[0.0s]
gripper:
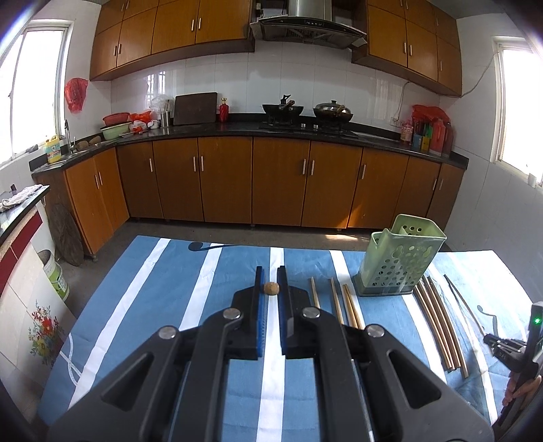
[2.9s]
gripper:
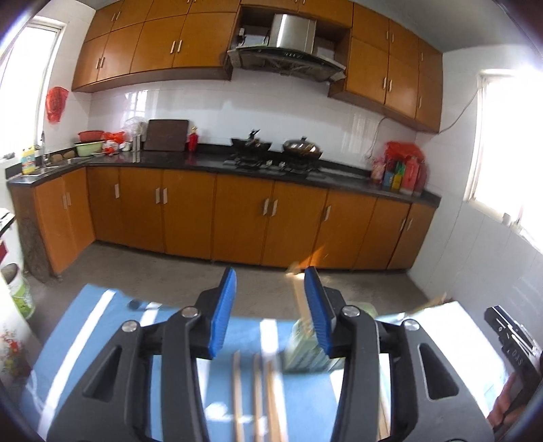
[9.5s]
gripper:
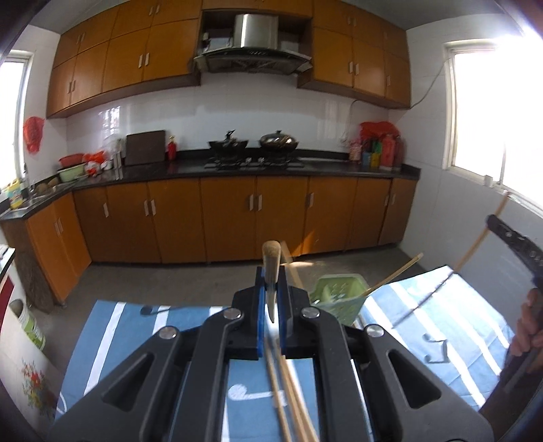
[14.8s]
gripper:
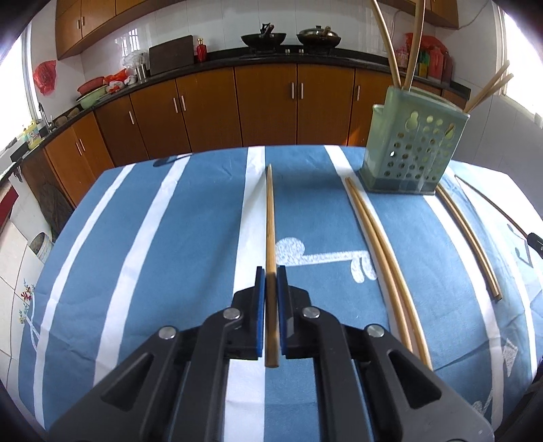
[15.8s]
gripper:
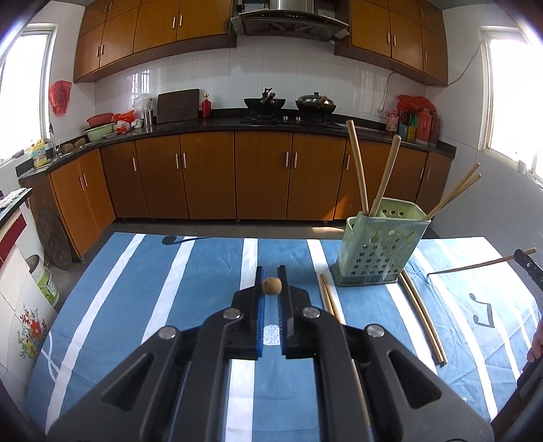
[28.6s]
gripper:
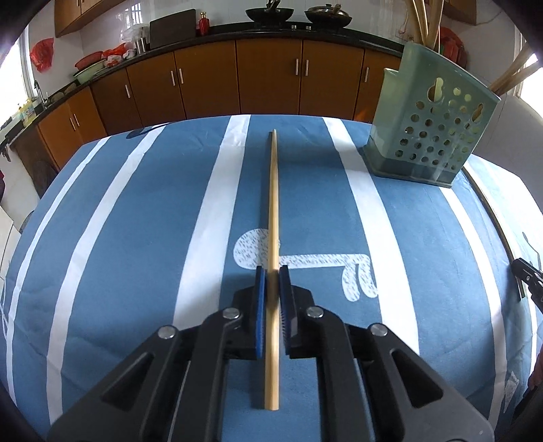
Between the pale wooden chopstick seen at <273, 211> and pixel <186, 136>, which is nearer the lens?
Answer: pale wooden chopstick seen at <273, 211>
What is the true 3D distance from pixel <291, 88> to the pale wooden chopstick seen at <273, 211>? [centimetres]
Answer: 123
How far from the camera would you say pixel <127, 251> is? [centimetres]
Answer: 14
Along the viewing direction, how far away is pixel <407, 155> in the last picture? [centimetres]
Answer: 17
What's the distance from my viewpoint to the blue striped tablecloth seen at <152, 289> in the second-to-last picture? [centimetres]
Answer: 30
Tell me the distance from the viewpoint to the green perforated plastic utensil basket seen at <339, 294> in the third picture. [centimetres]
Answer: 38
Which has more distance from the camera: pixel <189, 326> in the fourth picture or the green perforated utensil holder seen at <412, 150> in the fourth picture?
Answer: green perforated utensil holder seen at <412, 150> in the fourth picture
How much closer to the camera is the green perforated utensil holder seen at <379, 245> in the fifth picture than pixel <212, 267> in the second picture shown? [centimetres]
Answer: 125
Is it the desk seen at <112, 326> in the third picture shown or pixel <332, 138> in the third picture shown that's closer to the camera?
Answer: desk seen at <112, 326> in the third picture shown
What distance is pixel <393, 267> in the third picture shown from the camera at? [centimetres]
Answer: 163
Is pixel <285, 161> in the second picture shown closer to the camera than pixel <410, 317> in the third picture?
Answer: no
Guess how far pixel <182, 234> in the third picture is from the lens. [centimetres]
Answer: 142
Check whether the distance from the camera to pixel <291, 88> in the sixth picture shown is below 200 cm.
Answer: yes
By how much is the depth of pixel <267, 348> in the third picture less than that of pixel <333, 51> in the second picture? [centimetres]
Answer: 105
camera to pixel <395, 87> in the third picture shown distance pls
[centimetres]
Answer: 142
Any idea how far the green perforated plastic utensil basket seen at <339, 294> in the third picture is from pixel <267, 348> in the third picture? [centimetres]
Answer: 18
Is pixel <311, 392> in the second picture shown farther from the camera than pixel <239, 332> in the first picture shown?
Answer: yes
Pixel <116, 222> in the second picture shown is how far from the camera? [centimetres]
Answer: 134
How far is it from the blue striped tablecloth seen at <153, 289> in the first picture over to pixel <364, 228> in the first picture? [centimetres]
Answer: 164
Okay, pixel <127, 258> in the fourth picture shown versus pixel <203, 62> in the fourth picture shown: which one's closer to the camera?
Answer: pixel <127, 258> in the fourth picture shown
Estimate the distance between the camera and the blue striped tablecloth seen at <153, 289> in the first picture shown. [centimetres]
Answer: 32
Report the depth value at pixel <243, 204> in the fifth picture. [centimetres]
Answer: 152
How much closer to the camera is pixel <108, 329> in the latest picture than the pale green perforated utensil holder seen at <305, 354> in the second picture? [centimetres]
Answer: 18
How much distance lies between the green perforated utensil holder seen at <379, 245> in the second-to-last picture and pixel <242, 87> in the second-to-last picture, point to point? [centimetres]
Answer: 179
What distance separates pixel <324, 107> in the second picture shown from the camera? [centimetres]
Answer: 165
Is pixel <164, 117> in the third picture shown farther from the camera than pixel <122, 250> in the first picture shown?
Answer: yes
